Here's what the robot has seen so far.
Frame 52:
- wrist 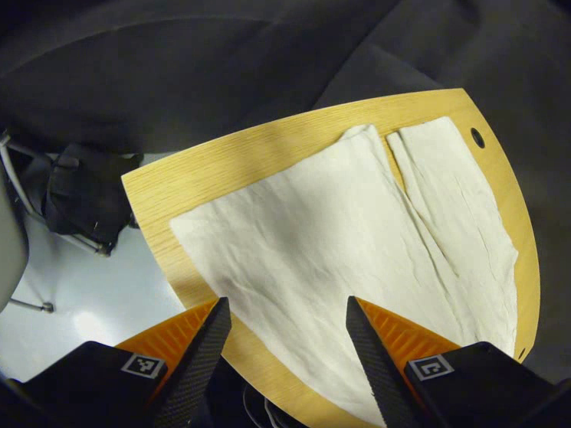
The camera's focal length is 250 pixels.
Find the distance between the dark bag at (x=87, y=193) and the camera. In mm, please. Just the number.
503
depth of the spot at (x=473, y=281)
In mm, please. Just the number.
224
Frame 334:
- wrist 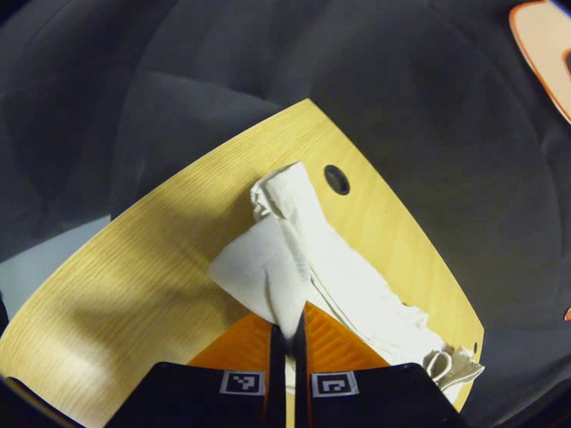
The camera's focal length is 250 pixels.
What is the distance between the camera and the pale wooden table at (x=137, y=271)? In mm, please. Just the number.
148
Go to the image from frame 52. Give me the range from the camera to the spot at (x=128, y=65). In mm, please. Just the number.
326
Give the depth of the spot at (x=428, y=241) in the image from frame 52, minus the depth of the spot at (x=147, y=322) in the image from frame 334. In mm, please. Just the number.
72
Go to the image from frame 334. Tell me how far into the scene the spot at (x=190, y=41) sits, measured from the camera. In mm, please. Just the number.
243
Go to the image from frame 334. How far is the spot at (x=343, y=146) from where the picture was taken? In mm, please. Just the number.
450
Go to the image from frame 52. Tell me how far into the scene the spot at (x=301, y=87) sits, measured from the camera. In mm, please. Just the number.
569
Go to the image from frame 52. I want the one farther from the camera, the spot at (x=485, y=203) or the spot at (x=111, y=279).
spot at (x=111, y=279)
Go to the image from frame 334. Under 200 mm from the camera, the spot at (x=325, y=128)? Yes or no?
no
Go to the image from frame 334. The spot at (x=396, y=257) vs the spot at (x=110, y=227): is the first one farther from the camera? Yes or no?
yes
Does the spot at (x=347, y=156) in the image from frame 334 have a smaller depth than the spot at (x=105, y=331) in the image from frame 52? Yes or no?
yes
